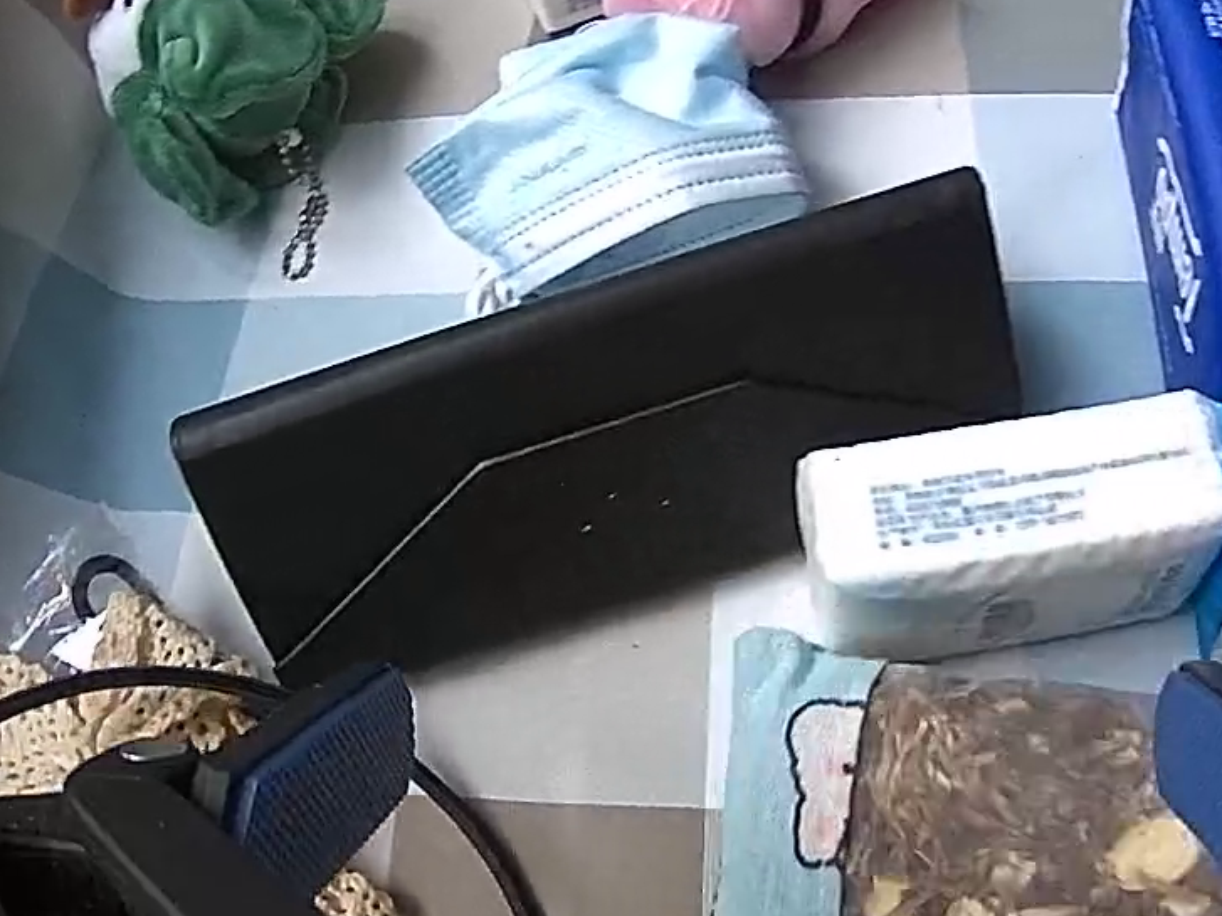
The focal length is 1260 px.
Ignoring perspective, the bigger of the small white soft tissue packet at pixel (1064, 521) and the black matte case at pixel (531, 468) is the black matte case.
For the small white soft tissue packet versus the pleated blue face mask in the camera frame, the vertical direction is down.
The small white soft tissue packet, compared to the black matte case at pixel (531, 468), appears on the right side in the image.
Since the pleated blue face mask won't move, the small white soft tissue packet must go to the left in the image to meet it.
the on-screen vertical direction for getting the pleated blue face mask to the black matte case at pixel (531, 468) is down
